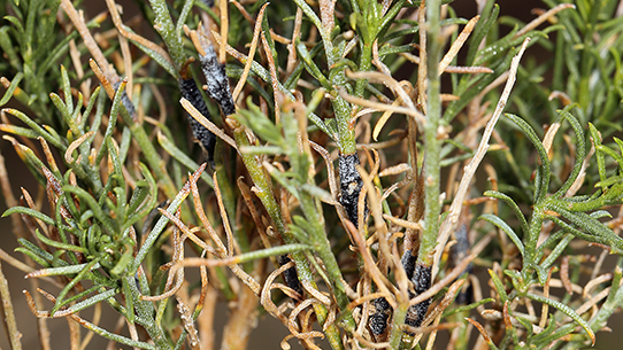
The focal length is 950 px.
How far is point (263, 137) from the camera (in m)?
0.119
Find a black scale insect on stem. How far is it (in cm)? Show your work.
Location: (201, 108)
Opposite edges: (186, 79), (212, 162)
Apparent size = √((212 − 186)² + (162 − 79)²) = 87 px
Physical size ≈ 1.4 cm
Depth = focal length × physical size / apparent size = 950 × 1.4 / 87 = 15.3 cm
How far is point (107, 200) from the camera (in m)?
0.139
